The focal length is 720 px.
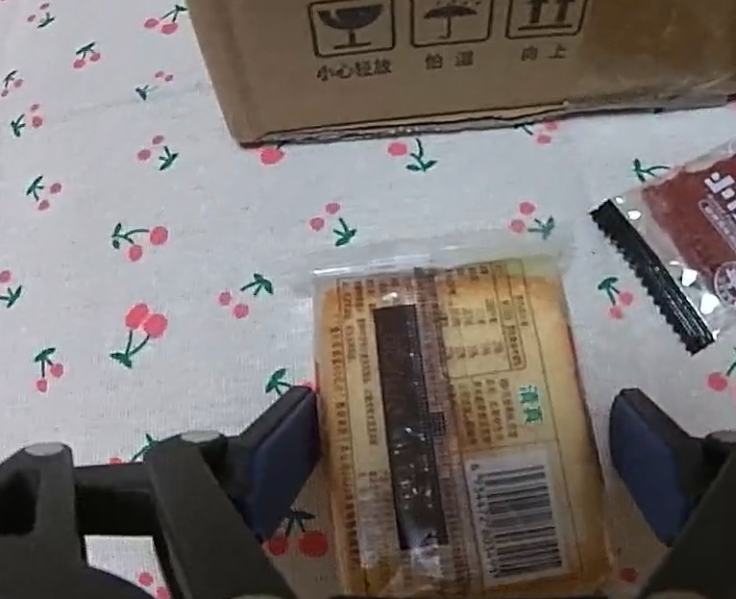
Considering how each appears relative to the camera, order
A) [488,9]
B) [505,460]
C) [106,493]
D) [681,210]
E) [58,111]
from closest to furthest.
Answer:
[106,493] < [505,460] < [488,9] < [681,210] < [58,111]

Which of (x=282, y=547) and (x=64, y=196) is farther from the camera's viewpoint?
(x=64, y=196)

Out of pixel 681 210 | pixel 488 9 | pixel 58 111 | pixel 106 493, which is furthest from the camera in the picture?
pixel 58 111

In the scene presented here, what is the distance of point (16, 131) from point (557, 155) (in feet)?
0.572

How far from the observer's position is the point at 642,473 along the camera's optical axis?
11.6cm

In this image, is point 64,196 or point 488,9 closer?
point 488,9

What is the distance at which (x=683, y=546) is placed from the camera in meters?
0.070

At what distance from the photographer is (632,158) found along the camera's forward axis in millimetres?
195

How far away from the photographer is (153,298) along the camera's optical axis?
0.186 metres

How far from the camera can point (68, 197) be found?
202 mm

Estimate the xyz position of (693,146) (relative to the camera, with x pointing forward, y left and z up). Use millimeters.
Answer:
(196, -98, 45)

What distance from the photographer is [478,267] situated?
0.519 ft

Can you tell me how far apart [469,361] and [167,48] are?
0.153 meters

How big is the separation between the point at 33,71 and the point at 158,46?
0.159ft

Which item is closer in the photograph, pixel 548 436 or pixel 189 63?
pixel 548 436

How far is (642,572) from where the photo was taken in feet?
0.472

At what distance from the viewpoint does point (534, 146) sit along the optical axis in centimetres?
19.9

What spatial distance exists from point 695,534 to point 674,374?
0.338 ft

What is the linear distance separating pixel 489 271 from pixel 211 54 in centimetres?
8.6

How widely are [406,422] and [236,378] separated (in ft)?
0.168

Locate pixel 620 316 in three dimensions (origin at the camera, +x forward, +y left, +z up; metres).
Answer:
(0.174, -0.064, -0.005)

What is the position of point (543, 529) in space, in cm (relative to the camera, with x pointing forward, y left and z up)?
(13.3, -3.3, -4.6)

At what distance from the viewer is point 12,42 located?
234 millimetres
